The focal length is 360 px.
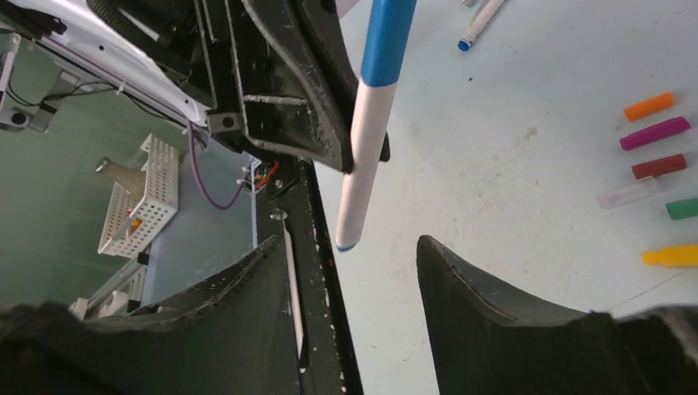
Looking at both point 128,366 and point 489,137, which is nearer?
point 128,366

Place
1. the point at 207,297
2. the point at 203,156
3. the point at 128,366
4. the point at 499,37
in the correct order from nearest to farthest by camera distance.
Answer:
the point at 128,366 → the point at 207,297 → the point at 499,37 → the point at 203,156

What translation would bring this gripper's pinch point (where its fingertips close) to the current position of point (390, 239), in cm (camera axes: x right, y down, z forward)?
(4.5, 2.9, 26.0)

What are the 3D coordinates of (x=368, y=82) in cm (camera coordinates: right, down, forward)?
(0.5, -3.6, 11.0)

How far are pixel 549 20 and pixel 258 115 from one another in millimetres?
374

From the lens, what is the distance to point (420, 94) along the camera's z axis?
47.7 centimetres

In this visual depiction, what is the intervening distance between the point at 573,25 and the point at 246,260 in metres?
0.421

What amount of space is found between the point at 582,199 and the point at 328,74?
258mm

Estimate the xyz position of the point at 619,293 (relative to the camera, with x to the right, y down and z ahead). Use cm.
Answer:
(19.4, 6.9, 25.4)

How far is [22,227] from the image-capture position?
137.5 cm

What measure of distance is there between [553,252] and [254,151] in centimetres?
46.5

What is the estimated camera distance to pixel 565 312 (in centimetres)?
7.0

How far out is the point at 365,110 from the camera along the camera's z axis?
117 millimetres

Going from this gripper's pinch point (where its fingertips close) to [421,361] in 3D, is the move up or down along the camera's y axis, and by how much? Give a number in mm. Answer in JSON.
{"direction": "down", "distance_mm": 134}

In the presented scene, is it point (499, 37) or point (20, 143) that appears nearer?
point (499, 37)

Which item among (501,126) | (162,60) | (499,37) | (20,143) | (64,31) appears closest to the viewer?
(162,60)

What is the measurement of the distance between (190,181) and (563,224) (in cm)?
81.8

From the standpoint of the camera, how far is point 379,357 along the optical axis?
357 mm

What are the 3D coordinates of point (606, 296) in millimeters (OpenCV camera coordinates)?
(188, 73, 259)

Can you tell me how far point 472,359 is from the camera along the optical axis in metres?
0.078

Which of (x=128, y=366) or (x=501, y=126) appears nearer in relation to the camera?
(x=128, y=366)

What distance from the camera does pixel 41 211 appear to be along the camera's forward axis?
1.392 m

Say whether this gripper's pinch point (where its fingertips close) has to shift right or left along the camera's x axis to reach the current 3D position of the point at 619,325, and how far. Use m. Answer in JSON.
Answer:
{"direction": "right", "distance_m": 0.031}

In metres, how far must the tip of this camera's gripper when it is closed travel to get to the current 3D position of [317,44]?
0.085

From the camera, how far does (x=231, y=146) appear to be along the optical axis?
1.820ft

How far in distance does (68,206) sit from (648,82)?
1819 mm

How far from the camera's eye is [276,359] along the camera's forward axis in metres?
0.437
